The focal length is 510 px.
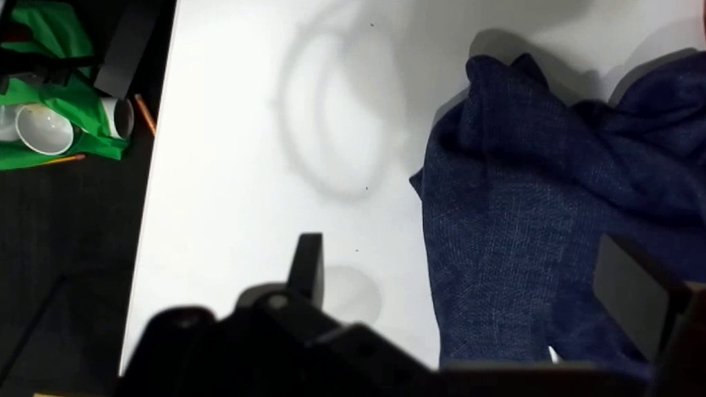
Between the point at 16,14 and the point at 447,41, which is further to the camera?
the point at 16,14

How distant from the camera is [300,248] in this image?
14.5cm

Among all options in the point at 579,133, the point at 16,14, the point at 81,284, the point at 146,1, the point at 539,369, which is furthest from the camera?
the point at 81,284

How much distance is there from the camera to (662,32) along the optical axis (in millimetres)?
491

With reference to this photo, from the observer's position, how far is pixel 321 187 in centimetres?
51.8

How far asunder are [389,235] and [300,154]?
129 mm

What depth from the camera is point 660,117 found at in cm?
48.4

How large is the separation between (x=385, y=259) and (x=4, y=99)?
0.94 m

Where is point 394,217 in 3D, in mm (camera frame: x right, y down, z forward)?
(44, 20, 535)

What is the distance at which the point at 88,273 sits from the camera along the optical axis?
4.541 feet

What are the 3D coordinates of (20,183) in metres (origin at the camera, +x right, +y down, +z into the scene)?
(-0.832, -0.038, 1.289)

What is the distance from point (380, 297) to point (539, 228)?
0.619ft

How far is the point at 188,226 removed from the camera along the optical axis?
1.704ft

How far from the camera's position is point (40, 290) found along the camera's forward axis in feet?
4.53

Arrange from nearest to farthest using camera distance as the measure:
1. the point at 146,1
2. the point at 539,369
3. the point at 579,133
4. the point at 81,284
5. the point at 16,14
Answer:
the point at 539,369 → the point at 579,133 → the point at 16,14 → the point at 146,1 → the point at 81,284

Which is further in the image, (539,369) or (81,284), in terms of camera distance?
(81,284)

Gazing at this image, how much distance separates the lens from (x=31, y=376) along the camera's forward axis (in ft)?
4.74

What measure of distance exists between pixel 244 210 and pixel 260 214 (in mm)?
17

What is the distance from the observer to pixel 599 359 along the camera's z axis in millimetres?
546

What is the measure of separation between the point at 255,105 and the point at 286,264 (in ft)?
0.56

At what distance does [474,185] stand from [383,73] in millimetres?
138

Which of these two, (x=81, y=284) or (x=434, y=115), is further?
(x=81, y=284)

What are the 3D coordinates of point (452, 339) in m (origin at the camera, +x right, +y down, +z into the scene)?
(0.104, 0.148, 0.532)
